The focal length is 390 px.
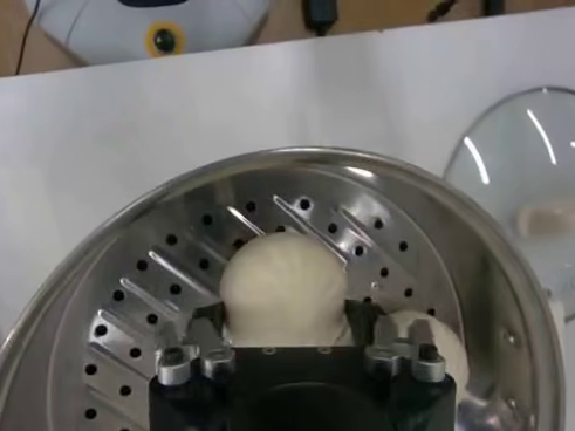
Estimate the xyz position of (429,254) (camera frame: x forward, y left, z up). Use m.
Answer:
(0.275, -0.099, -0.028)

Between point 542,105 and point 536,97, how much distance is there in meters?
0.01

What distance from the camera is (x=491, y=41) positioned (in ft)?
1.49

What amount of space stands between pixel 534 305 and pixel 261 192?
16.8 centimetres

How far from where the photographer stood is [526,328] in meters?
0.23

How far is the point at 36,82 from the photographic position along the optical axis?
331 mm

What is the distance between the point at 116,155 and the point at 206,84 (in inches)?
4.27

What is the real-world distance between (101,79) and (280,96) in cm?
16.9

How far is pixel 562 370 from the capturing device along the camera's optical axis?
22.0cm

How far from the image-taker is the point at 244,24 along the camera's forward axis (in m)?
0.86

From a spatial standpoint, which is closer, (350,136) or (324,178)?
(324,178)

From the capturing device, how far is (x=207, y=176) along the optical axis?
0.17 meters

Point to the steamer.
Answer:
(68, 293)

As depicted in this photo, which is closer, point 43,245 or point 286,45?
point 43,245

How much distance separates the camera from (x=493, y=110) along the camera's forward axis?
17.99 inches

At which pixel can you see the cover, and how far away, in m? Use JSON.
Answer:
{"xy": [560, 152], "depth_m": 0.484}

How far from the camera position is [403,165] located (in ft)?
0.61

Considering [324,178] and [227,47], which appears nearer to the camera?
[324,178]

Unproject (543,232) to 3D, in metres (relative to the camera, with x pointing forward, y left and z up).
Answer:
(0.435, -0.283, -0.019)
